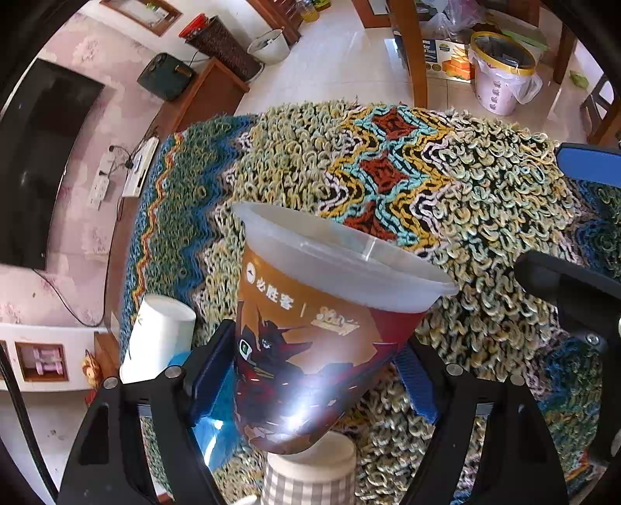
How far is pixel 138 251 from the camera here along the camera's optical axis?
0.892 ft

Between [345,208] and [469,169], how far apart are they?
0.085 meters

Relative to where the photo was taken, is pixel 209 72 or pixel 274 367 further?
pixel 209 72

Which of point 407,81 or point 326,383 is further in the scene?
point 407,81

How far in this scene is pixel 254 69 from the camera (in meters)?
1.178

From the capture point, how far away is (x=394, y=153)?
5.35 inches

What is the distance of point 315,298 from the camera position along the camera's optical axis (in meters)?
0.060

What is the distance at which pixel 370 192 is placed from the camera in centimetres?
14.1

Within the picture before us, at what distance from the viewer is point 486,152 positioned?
0.109 metres

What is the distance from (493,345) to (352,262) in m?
0.112

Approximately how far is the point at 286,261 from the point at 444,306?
99 millimetres

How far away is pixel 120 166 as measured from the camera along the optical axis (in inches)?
39.35

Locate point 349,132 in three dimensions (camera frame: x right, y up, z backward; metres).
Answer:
(0.028, 0.091, -0.152)

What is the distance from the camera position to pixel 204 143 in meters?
0.227

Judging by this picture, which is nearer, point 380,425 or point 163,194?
point 380,425

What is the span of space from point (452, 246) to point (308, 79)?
4.475 feet

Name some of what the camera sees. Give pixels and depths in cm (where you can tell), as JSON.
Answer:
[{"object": "grey checked cup", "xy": [311, 478]}, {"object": "blue cup", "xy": [214, 424], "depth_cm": 11.3}, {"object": "white paper cup", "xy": [159, 338], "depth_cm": 15.4}, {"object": "printed orange-and-red plastic cup", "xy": [311, 334], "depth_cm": 6.4}, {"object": "woven rug", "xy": [446, 187], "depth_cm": 12.0}]

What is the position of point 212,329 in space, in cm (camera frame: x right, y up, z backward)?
(-8.3, -6.0, -18.5)
